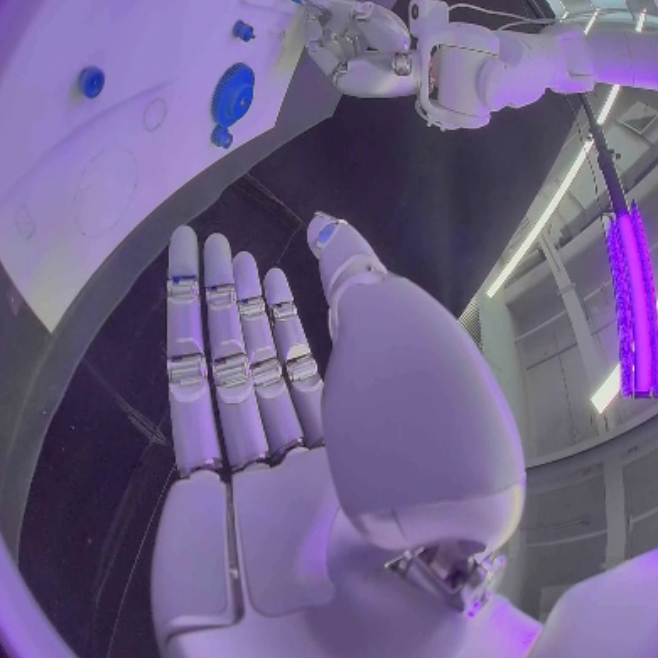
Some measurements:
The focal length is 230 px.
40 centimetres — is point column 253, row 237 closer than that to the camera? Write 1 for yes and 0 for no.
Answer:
0
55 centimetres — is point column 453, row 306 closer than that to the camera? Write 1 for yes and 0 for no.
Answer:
0
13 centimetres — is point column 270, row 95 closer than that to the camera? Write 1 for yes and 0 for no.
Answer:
0
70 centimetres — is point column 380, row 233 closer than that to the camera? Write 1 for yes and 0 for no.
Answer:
0
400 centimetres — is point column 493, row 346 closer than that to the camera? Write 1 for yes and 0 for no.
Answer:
1
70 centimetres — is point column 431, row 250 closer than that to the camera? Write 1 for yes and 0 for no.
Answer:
0
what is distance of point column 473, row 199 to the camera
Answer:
92.5 centimetres or so.
